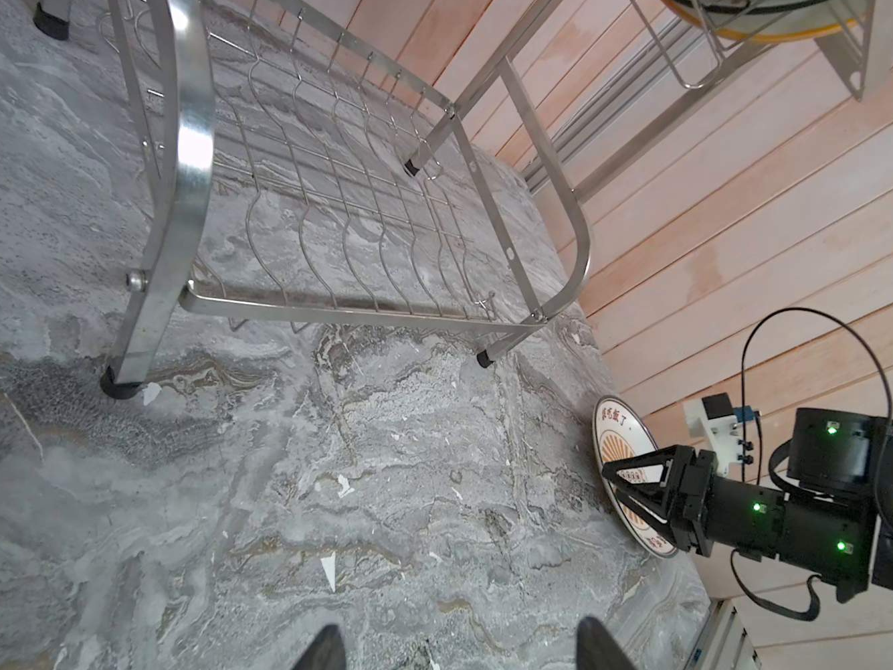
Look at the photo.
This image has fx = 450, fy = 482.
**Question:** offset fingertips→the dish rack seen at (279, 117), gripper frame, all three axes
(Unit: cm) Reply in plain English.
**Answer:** You'd move 15.7 cm to the left, 10.5 cm up and 38.0 cm forward.

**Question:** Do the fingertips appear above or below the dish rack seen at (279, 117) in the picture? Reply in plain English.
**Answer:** In the picture, the fingertips are below the dish rack seen at (279, 117).

